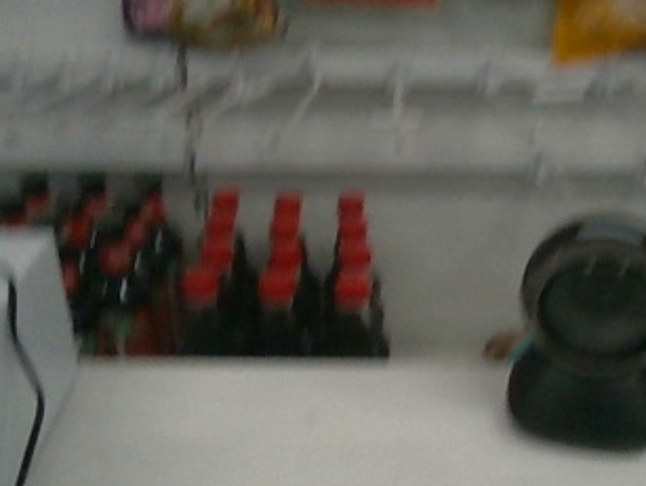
Is pixel x=114, y=432 nearer the camera than pixel x=337, y=125, or is it the reverse?
Pixel x=114, y=432
